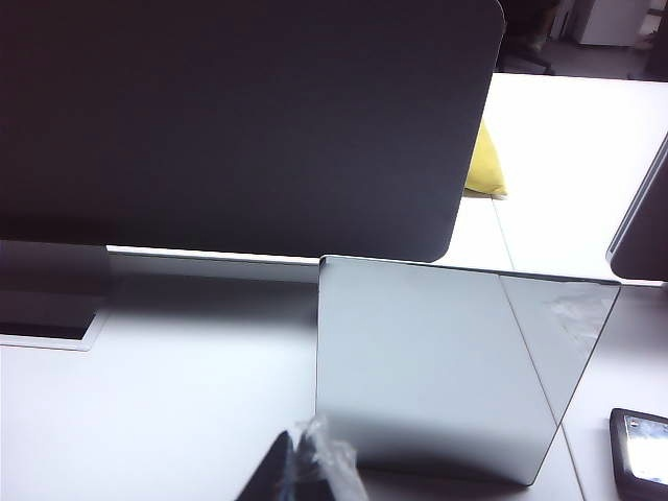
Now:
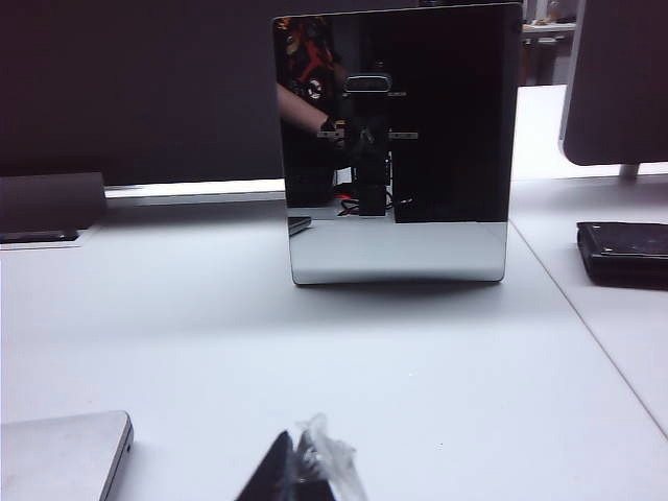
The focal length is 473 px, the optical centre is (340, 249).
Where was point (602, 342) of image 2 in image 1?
out of view
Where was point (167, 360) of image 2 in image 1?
out of view
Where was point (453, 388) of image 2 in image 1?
out of view
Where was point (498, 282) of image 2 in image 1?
[527, 487]
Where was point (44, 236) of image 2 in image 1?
[48, 325]
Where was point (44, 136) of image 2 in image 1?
[39, 193]
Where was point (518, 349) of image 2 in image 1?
out of view
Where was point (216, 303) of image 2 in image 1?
[235, 485]
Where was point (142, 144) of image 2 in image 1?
[150, 214]
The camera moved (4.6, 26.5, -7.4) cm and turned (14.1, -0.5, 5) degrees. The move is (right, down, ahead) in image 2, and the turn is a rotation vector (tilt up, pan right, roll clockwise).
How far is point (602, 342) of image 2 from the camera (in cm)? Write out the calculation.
Same point in image 1: out of view, so can't triangulate
Estimated depth ≈ 35.6 cm
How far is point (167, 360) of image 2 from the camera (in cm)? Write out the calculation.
Same point in image 1: out of view, so can't triangulate
Estimated depth ≈ 36.5 cm
